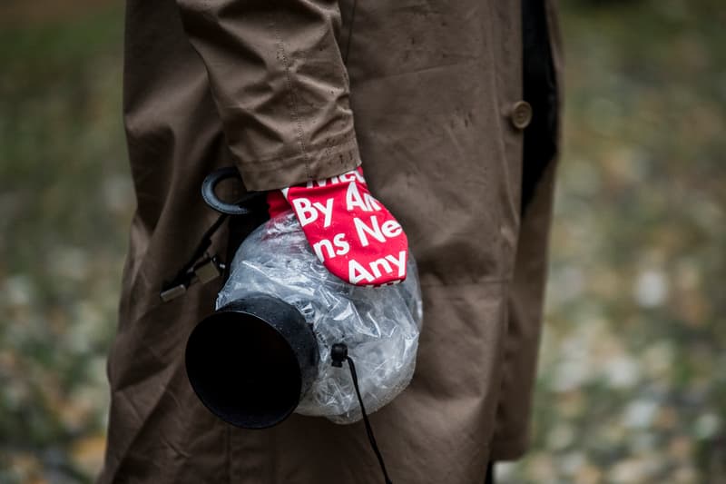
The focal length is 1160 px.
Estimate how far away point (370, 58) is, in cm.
116.3
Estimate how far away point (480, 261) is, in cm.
120.0
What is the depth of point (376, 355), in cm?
109.5
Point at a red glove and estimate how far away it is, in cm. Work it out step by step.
Position in the image: (348, 229)
Opposite edges: (289, 187), (404, 274)
Span in pixels = sqrt((404 - 289)**2 + (274 - 187)**2) = 144 px
Actual span ~ 13.1 cm
Depth = focal length * actual span / span in pixels = 1160 * 13.1 / 144 = 105.5 cm
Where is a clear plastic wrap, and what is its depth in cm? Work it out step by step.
Position in the image: (333, 319)
Opposite edges: (251, 233), (404, 388)
Span in pixels = sqrt((404 - 251)**2 + (388 - 233)**2) = 218 px
Actual span ~ 20.3 cm
Depth = focal length * actual span / span in pixels = 1160 * 20.3 / 218 = 108.0 cm
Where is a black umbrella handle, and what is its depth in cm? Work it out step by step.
Position in the image: (220, 203)
Opposite edges: (204, 179), (252, 210)
Span in pixels = sqrt((252 - 204)**2 + (210 - 179)**2) = 57 px
Actual span ~ 5.4 cm
Depth = focal length * actual span / span in pixels = 1160 * 5.4 / 57 = 109.9 cm
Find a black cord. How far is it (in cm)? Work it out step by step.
Position in the image: (338, 363)
Opposite edges: (338, 343), (390, 483)
Span in pixels = sqrt((390 - 338)**2 + (483 - 343)**2) = 149 px
Actual span ~ 13.6 cm
Depth = focal length * actual span / span in pixels = 1160 * 13.6 / 149 = 105.9 cm
